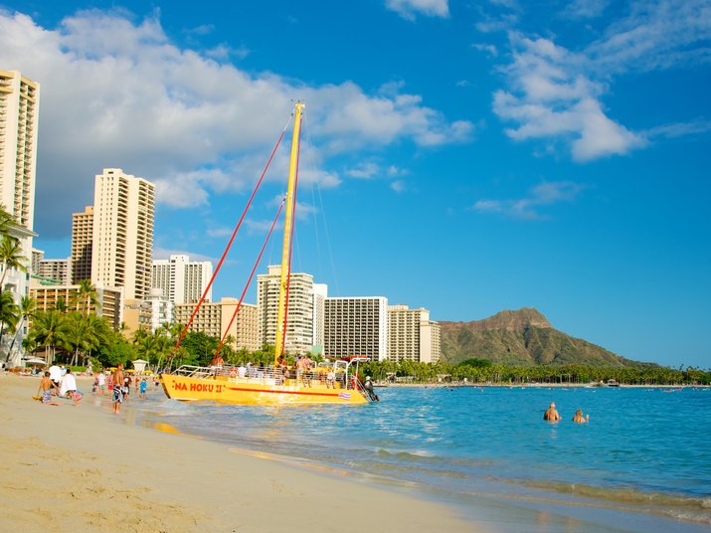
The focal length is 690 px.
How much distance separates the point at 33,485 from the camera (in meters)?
7.68

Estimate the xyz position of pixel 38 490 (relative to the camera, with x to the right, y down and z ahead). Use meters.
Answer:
(-3.36, 2.38, 7.44)

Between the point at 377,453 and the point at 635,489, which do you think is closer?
the point at 635,489

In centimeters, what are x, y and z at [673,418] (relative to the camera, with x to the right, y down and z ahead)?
(2109, 1006, 4437)

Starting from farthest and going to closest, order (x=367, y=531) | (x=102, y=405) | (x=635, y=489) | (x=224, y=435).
(x=102, y=405), (x=224, y=435), (x=635, y=489), (x=367, y=531)

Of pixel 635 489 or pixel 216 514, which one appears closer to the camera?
pixel 216 514

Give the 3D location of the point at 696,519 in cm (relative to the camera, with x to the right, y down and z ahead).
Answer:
(509, 378, 996)

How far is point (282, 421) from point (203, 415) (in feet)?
12.9

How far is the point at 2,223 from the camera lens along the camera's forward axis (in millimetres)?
68343

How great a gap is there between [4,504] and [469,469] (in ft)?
35.8

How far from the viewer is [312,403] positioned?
130ft

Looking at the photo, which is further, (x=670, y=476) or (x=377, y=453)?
(x=377, y=453)

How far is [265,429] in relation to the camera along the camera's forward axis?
25.2 meters

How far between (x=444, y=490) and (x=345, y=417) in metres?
22.5

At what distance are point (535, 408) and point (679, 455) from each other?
4004 centimetres

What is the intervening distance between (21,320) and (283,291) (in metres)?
52.3

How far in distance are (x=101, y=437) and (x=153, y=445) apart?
1.69 m

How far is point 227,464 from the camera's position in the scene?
12.4 m

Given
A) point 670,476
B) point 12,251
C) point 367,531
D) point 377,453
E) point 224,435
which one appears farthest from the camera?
point 12,251

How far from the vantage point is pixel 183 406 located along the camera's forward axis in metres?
36.4

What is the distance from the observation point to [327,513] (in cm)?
838

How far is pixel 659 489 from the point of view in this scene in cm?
1275

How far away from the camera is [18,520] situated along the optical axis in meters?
5.96
